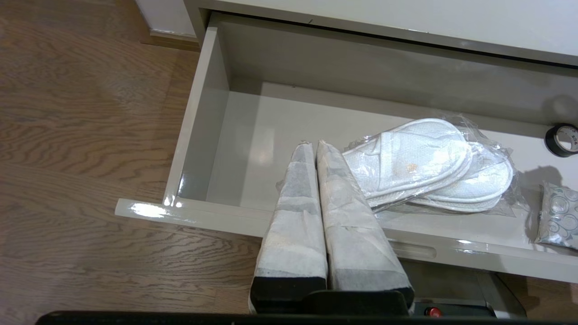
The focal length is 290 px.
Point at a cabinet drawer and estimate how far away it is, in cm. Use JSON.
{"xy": [198, 136], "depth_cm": 44.0}
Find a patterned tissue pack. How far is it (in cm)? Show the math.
Location: (560, 217)
Endpoints: (556, 245), (564, 187)
Size in pixels = √((564 - 556)² + (245 - 187)²) = 59 px
True size ≈ 10.4 cm
Distance from the camera = focal length × true size / size in pixels = 290 × 10.4 / 59 = 51.1 cm
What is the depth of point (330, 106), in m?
0.59
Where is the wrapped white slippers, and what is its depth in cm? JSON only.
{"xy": [420, 163], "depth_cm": 48.0}
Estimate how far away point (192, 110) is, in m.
0.41
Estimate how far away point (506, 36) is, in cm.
39.0
